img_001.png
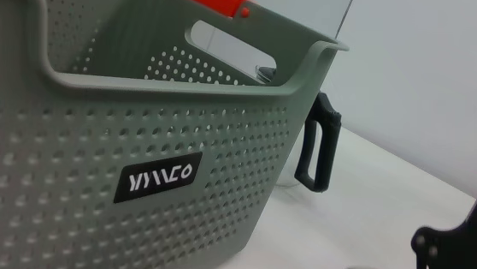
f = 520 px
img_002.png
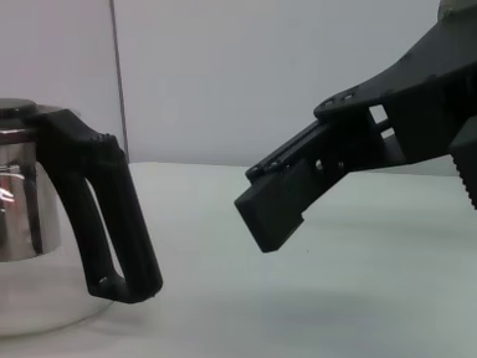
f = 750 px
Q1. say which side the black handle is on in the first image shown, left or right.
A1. right

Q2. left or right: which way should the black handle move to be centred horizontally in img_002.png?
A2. right

